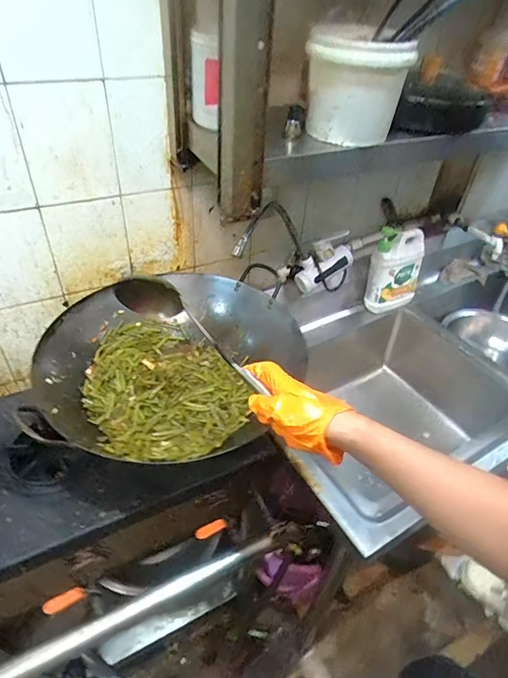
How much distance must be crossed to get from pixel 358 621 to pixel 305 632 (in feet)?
0.61

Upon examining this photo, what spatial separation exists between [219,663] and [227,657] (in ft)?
0.09

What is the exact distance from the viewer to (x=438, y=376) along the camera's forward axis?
1419 millimetres

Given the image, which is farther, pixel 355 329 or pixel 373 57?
pixel 355 329

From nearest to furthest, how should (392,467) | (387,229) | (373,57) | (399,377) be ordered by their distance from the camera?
1. (392,467)
2. (373,57)
3. (387,229)
4. (399,377)

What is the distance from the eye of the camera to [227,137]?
0.64 meters

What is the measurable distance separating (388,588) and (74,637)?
1150 mm

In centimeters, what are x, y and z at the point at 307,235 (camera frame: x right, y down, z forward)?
(18.2, -35.1, 149.1)

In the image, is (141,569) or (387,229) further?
(387,229)

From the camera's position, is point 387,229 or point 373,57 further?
point 387,229

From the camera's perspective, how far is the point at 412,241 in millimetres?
1320

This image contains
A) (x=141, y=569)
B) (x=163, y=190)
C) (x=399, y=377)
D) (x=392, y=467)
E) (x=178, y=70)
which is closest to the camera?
(x=392, y=467)

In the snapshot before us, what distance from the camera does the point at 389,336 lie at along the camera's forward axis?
4.696 ft

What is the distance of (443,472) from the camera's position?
0.44 metres

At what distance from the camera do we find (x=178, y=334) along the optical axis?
41.34 inches

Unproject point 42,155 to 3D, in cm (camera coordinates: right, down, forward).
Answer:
(-37.6, -32.6, 77.8)

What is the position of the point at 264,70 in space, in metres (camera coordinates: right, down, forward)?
(0.014, -0.368, 0.600)

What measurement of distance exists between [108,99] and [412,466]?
77.4cm

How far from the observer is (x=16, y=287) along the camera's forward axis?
0.92m

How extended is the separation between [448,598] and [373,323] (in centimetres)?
96.6

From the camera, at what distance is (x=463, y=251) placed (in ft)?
5.69

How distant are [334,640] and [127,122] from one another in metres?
1.59

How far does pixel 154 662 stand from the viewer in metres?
1.32
